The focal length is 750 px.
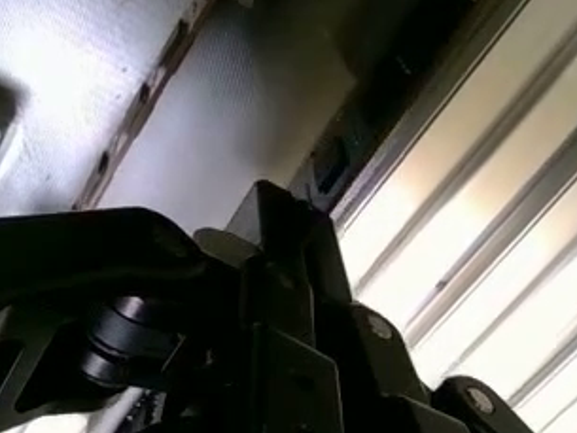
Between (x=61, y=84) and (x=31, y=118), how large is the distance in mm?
10

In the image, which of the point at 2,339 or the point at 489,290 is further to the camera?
the point at 489,290

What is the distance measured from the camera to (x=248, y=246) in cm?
13.3

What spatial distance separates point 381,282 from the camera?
194 millimetres

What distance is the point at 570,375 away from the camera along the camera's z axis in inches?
8.39

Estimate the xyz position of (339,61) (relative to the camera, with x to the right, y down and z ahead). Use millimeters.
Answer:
(11, -33, 161)

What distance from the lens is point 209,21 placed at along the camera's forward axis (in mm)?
154

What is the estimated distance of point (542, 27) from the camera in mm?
166

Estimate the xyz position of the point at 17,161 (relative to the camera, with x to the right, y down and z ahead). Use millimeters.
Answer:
(-60, -12, 164)

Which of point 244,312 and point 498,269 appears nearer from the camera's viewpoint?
point 244,312

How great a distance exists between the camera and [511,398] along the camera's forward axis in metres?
0.216

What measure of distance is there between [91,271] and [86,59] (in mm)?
72

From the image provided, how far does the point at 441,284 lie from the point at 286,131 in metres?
0.062

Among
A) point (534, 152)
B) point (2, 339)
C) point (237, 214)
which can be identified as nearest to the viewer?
point (2, 339)

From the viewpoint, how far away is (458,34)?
0.495 feet

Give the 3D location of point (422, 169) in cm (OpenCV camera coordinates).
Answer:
(3.2, -1.1, 18.0)

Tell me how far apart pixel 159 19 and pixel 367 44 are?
0.044m

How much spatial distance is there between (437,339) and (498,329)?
16 mm

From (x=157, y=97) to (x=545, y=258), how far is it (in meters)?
0.106

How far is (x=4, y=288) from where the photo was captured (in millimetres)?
88

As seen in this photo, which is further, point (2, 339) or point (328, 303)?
point (328, 303)

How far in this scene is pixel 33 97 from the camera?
15.9 centimetres

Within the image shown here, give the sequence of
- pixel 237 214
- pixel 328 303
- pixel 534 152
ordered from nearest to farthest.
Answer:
pixel 328 303, pixel 237 214, pixel 534 152
